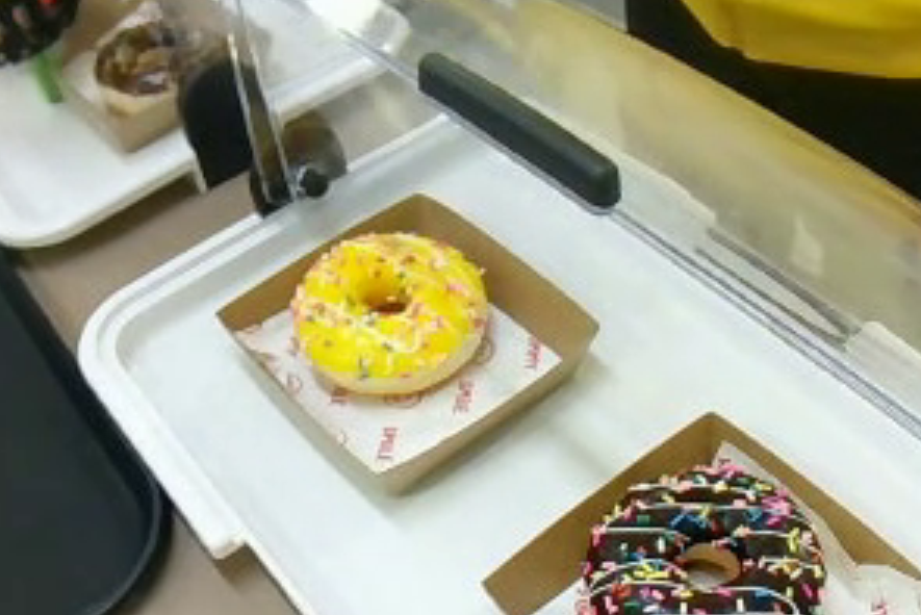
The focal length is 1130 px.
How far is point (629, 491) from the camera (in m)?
0.451
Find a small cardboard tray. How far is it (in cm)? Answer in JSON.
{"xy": [394, 438], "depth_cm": 51.5}
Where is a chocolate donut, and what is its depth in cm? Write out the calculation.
Position in the image: (707, 575)
Opposite edges: (588, 550), (822, 588)
Size in the image = sqrt((822 - 588)^2 + (588 - 550)^2) = 237 px
Actual size: about 9.2 cm
Depth = focal length * actual size / size in the image = 1130 * 9.2 / 237 = 43.9 cm
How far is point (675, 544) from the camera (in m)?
0.422
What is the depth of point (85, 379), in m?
0.566
